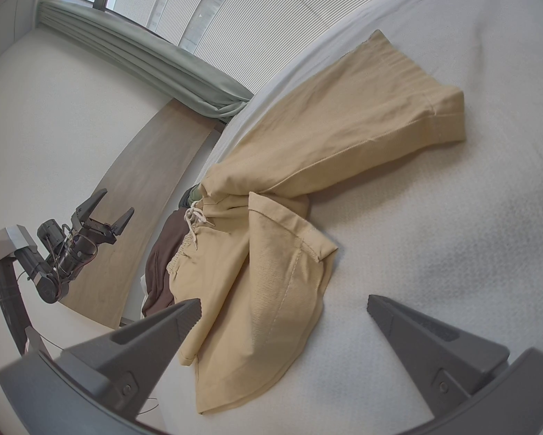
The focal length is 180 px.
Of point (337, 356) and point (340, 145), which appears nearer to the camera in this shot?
point (337, 356)

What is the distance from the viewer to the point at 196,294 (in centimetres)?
24.7

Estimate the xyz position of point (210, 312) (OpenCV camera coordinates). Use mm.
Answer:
(-61, 94, 163)

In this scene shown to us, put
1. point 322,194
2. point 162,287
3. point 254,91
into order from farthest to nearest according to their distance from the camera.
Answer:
point 254,91
point 162,287
point 322,194

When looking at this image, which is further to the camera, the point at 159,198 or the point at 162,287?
the point at 159,198

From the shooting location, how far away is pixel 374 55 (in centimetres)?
14.2

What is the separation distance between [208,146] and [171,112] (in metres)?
0.36

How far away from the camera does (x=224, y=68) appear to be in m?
0.98

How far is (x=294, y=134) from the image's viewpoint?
0.714 feet

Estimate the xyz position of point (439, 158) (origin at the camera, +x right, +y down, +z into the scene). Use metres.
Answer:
(0.085, -0.029, 0.065)

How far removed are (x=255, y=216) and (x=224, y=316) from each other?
0.357 ft

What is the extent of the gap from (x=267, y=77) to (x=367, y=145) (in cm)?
130.1

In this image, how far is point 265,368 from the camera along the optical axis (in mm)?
88

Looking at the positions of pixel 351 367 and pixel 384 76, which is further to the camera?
pixel 384 76

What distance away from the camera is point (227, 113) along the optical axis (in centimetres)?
112.4

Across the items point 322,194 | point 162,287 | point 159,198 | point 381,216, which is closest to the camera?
point 381,216

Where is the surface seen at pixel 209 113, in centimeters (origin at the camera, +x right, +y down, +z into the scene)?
(-44.7, -72.7, 112.4)

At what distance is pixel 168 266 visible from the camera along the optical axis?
377mm

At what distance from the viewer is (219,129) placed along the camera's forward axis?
1281mm

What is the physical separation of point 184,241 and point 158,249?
169mm

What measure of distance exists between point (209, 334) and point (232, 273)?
7.4cm

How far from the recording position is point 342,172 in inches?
3.90
